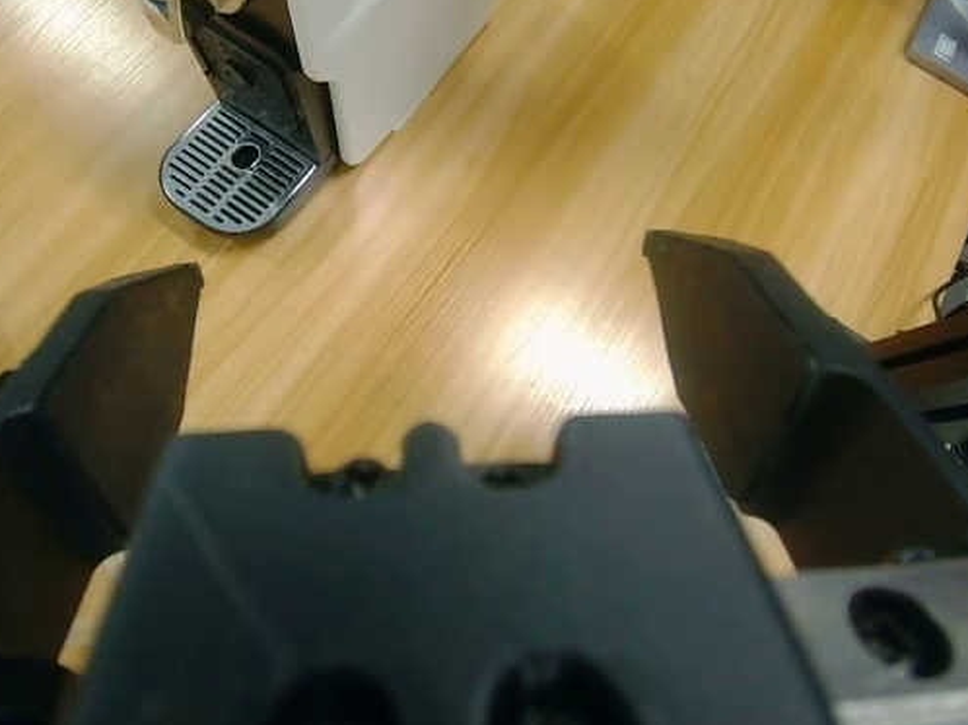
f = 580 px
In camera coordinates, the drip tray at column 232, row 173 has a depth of 37 cm.
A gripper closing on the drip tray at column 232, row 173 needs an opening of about 8 cm.
